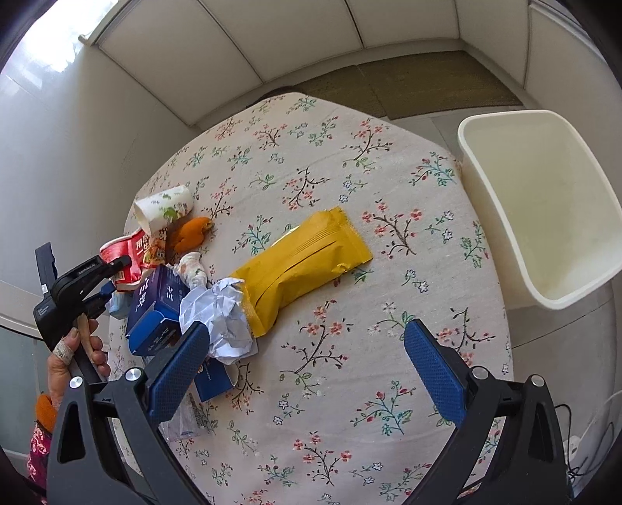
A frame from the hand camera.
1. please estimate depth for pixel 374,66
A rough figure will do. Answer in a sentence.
Judging by eye, pixel 374,66 is 0.66 m from the camera.
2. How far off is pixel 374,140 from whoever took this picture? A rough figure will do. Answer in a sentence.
Pixel 374,140 lies at roughly 0.24 m from the camera.
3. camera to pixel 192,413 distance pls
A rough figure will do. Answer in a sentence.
Measured from the camera, pixel 192,413 is 0.22 m away.
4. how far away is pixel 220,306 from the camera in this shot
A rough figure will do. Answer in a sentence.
The depth of pixel 220,306 is 0.18 m.
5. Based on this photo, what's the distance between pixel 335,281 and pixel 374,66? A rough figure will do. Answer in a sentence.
The estimated distance from pixel 374,66 to pixel 335,281 is 0.89 m.
